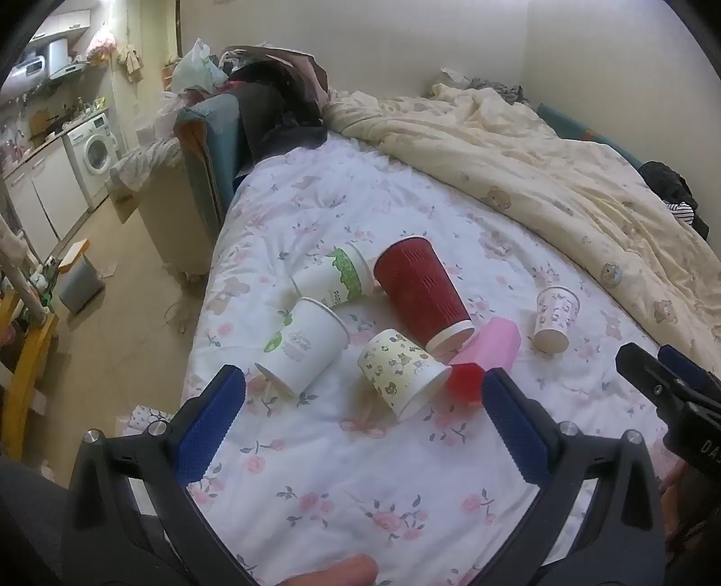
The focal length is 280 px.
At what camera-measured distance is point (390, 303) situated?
35.4 centimetres

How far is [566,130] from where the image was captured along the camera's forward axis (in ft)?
2.972

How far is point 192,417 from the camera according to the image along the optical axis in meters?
0.069

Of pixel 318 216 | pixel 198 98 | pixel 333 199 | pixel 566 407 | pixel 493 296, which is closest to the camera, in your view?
pixel 566 407

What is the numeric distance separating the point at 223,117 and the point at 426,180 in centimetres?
46.7

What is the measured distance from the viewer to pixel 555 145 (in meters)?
0.705

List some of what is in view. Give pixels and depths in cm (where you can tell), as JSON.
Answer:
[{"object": "floral bed sheet", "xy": [361, 487], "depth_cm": 20.1}, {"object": "pink cup", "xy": [491, 345], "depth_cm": 25.6}, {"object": "grey bin", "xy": [79, 284]}, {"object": "yellow bear-print cup", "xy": [399, 372], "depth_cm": 22.9}, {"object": "washing machine", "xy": [93, 149]}, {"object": "red ribbed cup", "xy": [419, 293], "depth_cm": 29.7}]

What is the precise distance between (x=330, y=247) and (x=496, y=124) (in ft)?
3.090

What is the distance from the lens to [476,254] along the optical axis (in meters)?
0.443

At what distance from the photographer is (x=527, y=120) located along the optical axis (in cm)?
89.8

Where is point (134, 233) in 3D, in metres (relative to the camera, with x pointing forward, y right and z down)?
(1.204, -1.349, -0.330)

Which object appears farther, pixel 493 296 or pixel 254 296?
pixel 493 296

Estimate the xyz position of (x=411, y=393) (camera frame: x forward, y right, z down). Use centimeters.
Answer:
(21.5, 4.0, 8.5)

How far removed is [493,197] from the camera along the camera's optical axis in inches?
20.35

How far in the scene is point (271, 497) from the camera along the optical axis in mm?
177

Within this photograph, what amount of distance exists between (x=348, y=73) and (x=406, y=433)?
5.216 ft

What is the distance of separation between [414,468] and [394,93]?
1.635 metres
